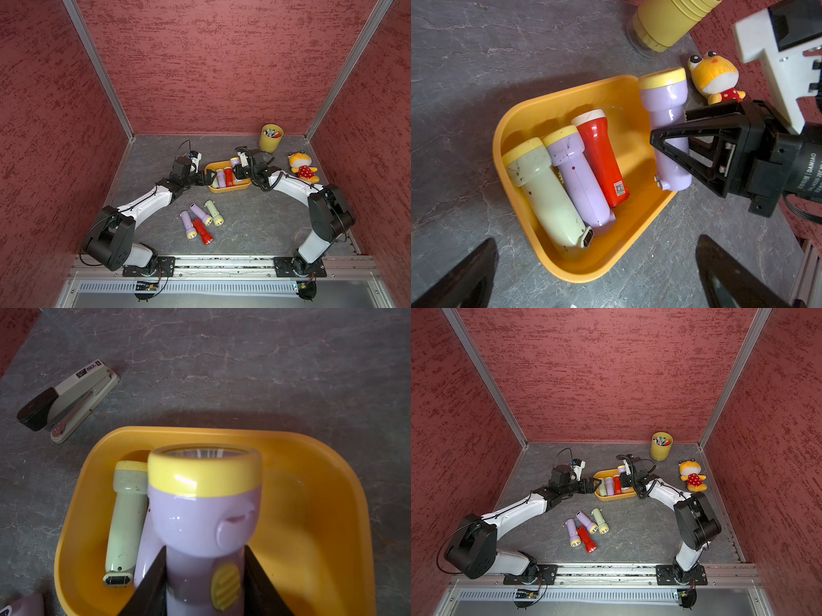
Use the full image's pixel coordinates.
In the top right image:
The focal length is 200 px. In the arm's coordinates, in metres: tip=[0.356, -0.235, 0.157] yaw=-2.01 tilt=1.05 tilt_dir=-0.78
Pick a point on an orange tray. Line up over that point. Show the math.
Orange tray: at (575, 270)
Going straight down, the gripper lands at: (545, 246)
Gap right in the picture ≈ 0.032 m
Gap up in the picture ≈ -0.017 m
Picture right, in the arm's axes = (cos(yaw), sin(yaw)) = (cos(-2.01), sin(-2.01)) = (-0.425, -0.905)
Picture up, in the arm's axes = (-sin(yaw), cos(yaw)) = (0.905, -0.425)
Move = gap right × picture right + gap up × picture up = 0.032 × (-0.425, -0.905) + (-0.017) × (0.905, -0.425) = (-0.029, -0.022) m
Target = tip + move = (0.356, -0.235) + (-0.029, -0.022) = (0.327, -0.257) m
Length of the move = √((-0.029)² + (-0.022)²) = 0.036 m
Lined up before moving (within 0.02 m)? 0.036 ≥ 0.02, so no
